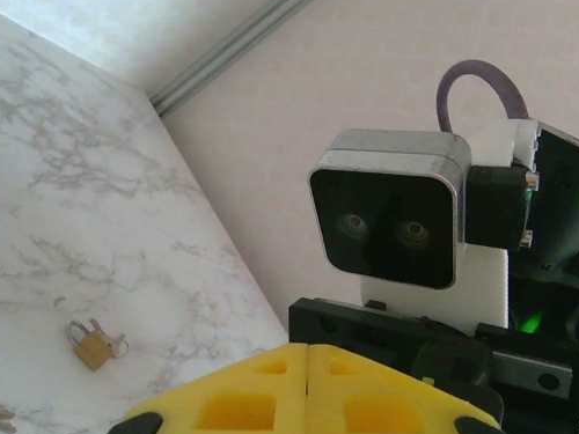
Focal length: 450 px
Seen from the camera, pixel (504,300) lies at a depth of 143 mm.
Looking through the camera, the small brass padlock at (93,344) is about 363 mm away.
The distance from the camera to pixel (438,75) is 754 mm.
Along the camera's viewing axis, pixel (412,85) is 766 mm out.
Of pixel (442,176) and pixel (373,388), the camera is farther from pixel (442,176).
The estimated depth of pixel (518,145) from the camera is 133 mm.
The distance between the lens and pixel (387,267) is 137 mm.
